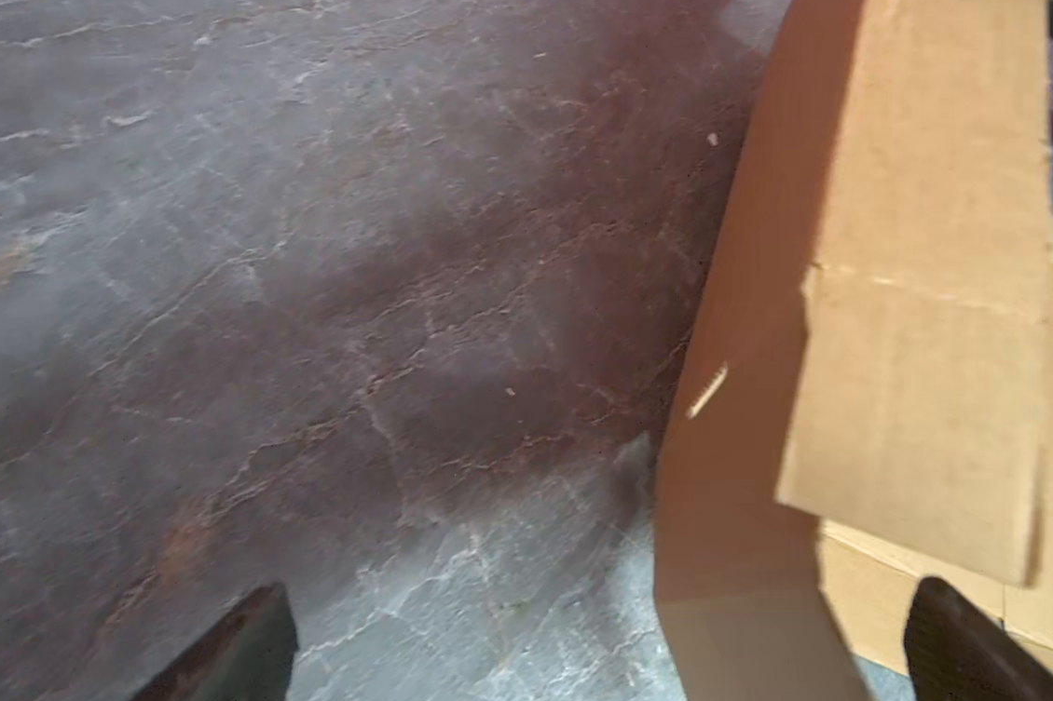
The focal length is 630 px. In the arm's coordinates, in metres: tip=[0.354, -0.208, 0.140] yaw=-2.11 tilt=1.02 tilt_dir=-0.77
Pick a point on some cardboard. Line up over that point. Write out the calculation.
Cardboard: pixel (869, 428)
Spot straight below the gripper: (453, 633)
Error right in the image ≈ 0.038 m
Error up in the image ≈ 0.024 m
Image right, in the arm's axes = (cos(yaw), sin(yaw)) = (cos(-2.11), sin(-2.11)) = (-0.513, -0.858)
Image up, in the arm's axes = (-sin(yaw), cos(yaw)) = (0.858, -0.513)
Move = error right × image right + error up × image up = 0.038 × (-0.513, -0.858) + 0.024 × (0.858, -0.513) = (0.001, -0.045) m
New position = tip + move = (0.354, -0.208) + (0.001, -0.045) = (0.355, -0.253) m
Distance to move = √(0.001² + (-0.045)²) = 0.045 m
Lined up already (within 0.02 m)? 0.045 ≥ 0.02, so no
